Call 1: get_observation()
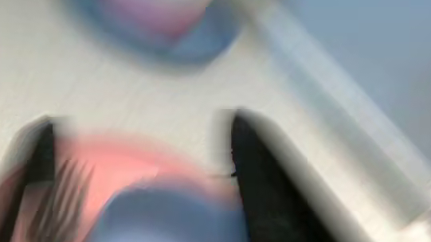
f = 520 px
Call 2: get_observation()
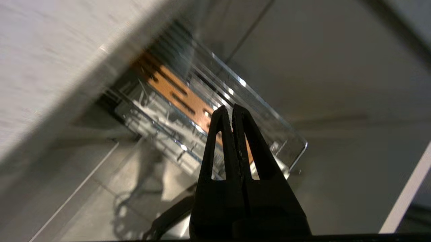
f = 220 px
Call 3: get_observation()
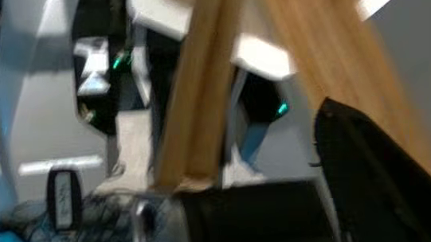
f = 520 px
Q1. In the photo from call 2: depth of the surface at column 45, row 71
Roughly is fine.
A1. Approximately 0.14 m.

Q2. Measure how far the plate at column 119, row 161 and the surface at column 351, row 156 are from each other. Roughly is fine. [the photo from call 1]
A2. Approximately 0.26 m.

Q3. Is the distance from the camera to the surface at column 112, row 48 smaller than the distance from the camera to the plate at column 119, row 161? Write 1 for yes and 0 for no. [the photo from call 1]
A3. 0

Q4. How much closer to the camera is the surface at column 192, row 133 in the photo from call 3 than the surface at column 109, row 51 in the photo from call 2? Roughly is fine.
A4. 0.03 m.

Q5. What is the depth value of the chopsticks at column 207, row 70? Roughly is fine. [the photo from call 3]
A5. Approximately 0.12 m.

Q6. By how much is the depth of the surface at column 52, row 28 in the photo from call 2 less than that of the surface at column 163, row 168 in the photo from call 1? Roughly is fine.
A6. 0.25 m.

